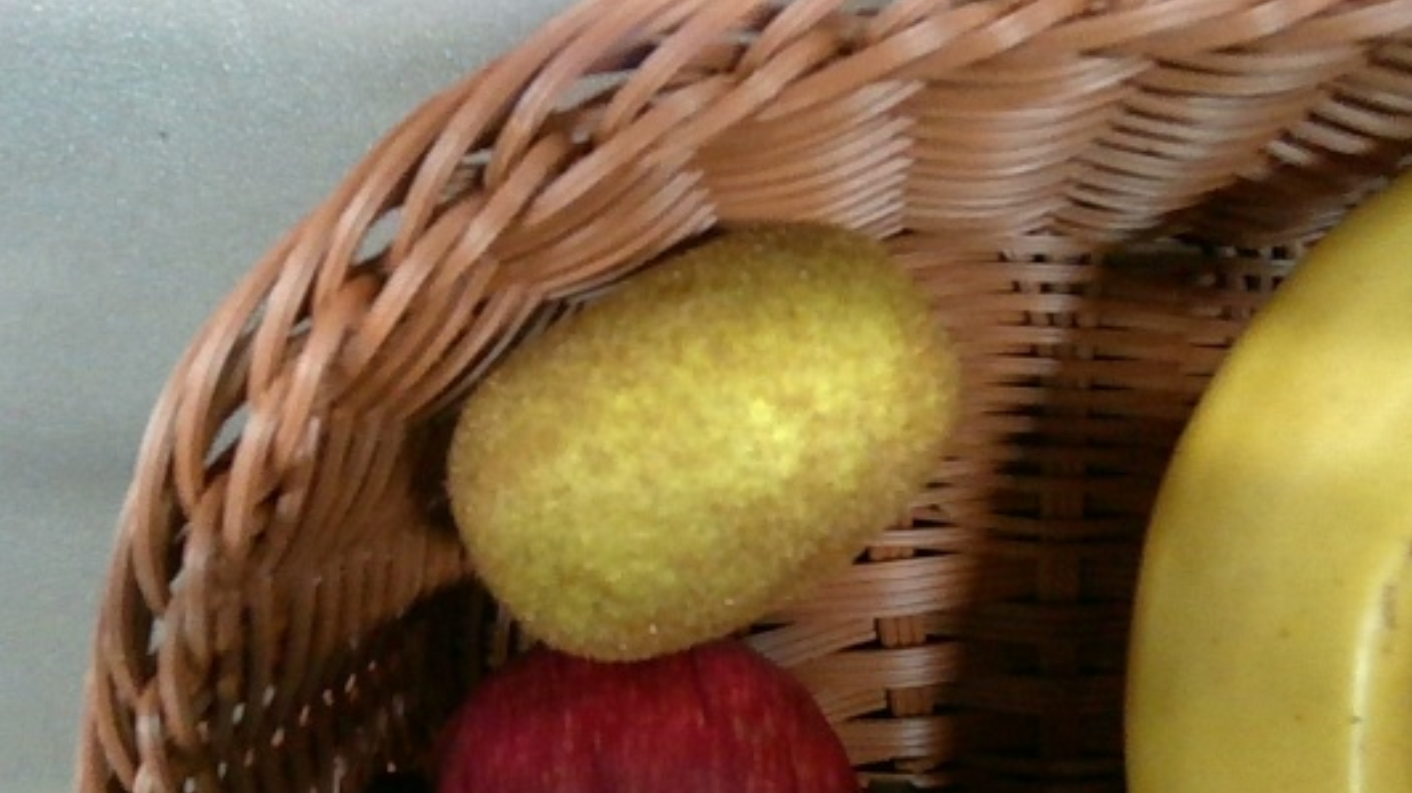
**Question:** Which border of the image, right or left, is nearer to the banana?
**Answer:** right

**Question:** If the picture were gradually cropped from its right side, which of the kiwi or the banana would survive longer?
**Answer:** the kiwi

